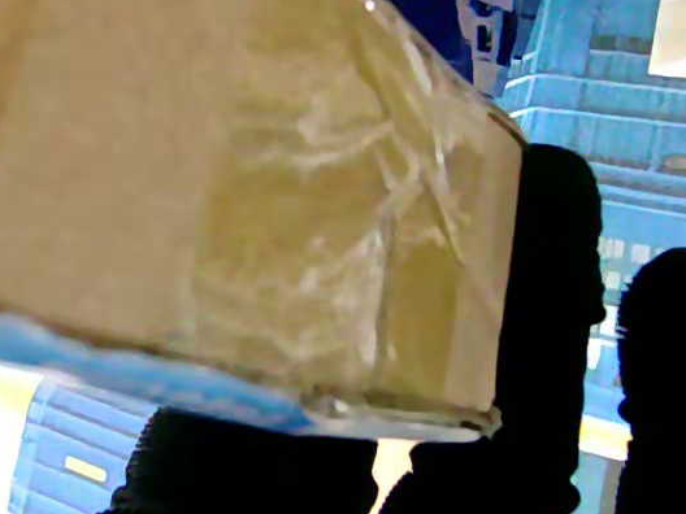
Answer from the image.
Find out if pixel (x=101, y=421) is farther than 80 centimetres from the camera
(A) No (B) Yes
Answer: (A) No
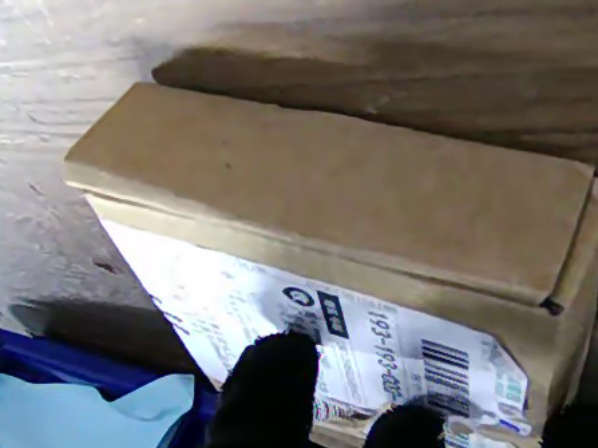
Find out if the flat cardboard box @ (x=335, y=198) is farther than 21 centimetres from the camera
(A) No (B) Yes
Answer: (A) No
